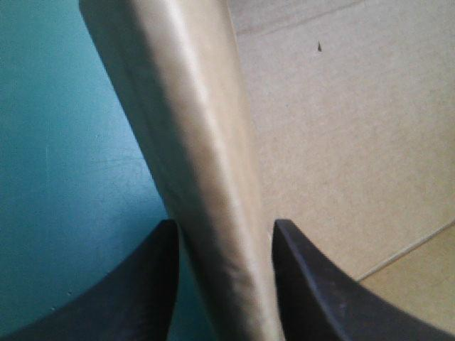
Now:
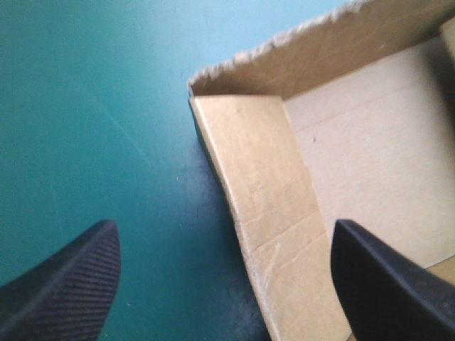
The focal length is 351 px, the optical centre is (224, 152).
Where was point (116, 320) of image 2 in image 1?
hidden
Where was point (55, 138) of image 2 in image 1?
[58, 106]
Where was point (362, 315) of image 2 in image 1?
on the gripper
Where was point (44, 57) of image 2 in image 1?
[61, 32]
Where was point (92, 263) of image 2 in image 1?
on the gripper
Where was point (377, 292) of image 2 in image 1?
on the gripper
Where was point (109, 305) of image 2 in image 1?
on the gripper
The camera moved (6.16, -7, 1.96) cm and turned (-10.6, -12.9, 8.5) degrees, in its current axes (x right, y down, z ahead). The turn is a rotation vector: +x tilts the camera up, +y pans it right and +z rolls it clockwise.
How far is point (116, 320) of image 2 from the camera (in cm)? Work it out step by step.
In image 1: hidden, so can't triangulate
Estimated depth ~ 28.2 cm
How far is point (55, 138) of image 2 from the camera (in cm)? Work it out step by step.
In image 1: (58, 106)
Lens distortion: small
With the camera's turn undone = (58, 106) rotated by (10.6, 12.9, -8.5) degrees = (133, 63)
Shift in x = 133 - 55 = 78 px
Pixels from centre = 133 - 224 = -91 px
Depth = (focal length * move right - pixels from centre * move ahead) / shift = (351 * 6.16 - (-91) * 1.96) / 78 = (2162.16 - (-178.36)) / 78 = 2340.52 / 78 = 30.0 cm
